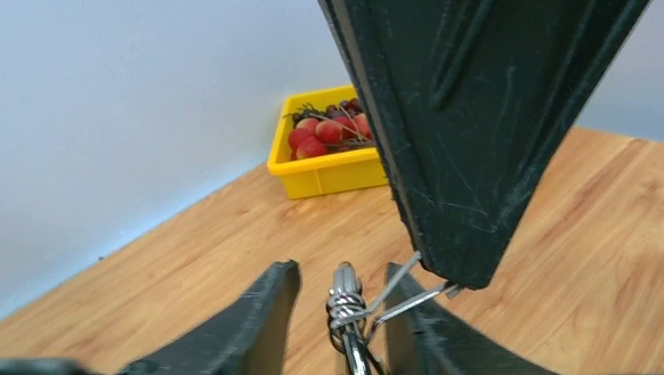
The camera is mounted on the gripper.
distance from camera to the surface at (138, 237): 68.7 centimetres.
range to the surface at (195, 74): 72.1 centimetres.
camera depth of the surface at (642, 187): 55.4 centimetres.
the surface at (642, 187) to the surface at (353, 164) straight line: 34.0 centimetres.
